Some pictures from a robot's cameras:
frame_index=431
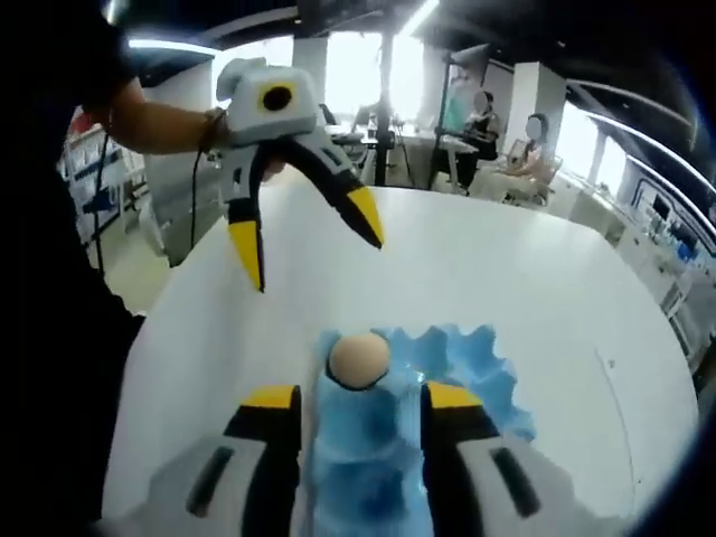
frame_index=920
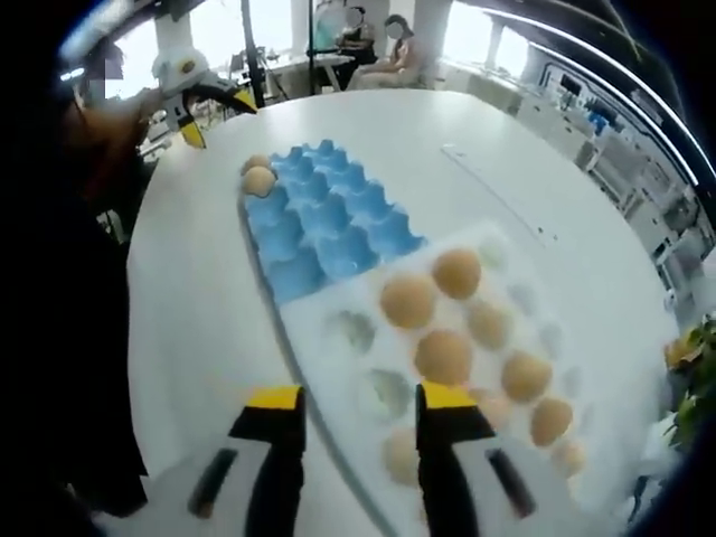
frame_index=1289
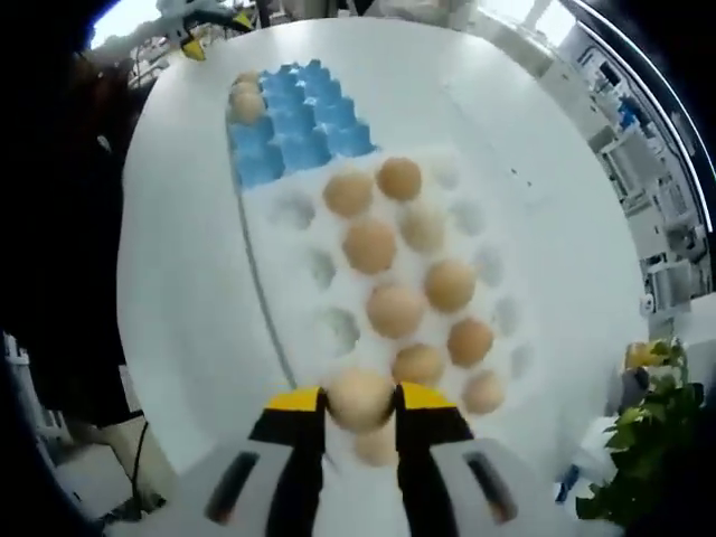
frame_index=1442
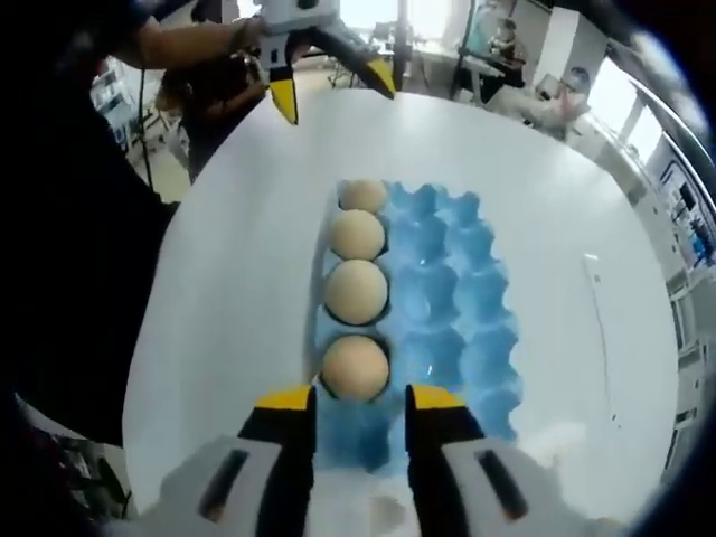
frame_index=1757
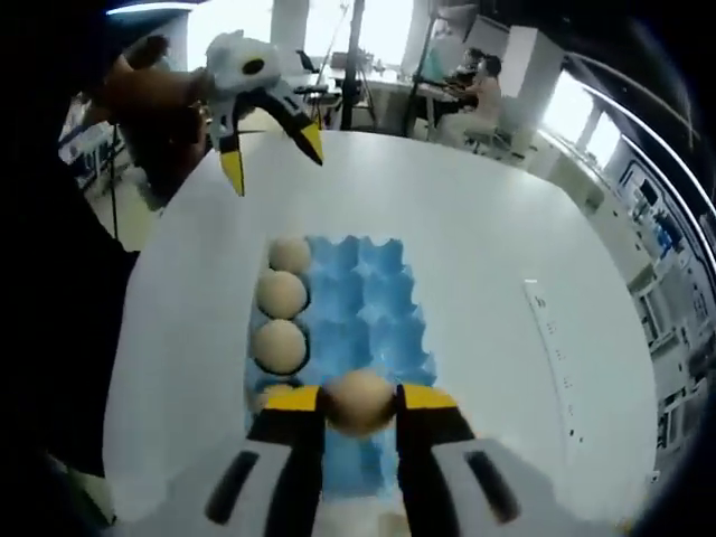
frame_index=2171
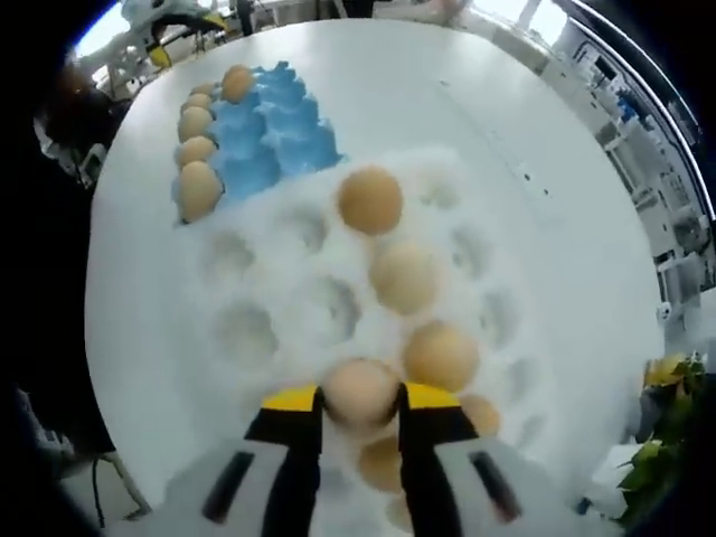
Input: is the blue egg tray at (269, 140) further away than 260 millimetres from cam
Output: No
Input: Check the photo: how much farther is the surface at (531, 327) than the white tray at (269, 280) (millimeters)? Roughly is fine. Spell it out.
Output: Twenty millimetres
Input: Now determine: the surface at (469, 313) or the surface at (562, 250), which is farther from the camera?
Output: The surface at (562, 250)
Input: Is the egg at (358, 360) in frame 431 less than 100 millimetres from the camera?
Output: No
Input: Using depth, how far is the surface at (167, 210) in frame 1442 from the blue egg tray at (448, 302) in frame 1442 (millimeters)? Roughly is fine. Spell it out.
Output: Three hundred forty-six millimetres
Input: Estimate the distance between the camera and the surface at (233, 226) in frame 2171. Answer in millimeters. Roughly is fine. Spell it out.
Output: One hundred thirty-four millimetres
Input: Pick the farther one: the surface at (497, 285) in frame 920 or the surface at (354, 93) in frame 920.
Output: The surface at (354, 93) in frame 920
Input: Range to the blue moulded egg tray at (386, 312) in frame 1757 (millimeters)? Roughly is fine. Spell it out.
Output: Two hundred seven millimetres
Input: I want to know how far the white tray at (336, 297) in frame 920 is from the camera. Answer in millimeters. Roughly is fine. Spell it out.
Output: One hundred seventy-four millimetres
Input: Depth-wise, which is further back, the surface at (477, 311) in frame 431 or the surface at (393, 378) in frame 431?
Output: The surface at (477, 311) in frame 431
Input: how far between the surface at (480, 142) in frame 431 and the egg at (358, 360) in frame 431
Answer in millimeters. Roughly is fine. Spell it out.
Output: Two thousand three hundred sixty-eight millimetres
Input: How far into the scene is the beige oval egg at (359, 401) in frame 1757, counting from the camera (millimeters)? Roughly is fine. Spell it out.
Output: Ninety-eight millimetres
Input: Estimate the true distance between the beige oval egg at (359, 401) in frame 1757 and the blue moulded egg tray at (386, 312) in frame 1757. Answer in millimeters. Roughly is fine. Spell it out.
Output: One hundred fifteen millimetres
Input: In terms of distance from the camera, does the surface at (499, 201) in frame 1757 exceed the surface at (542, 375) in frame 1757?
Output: Yes
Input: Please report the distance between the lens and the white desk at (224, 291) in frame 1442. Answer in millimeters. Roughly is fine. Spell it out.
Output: One hundred eighty-five millimetres
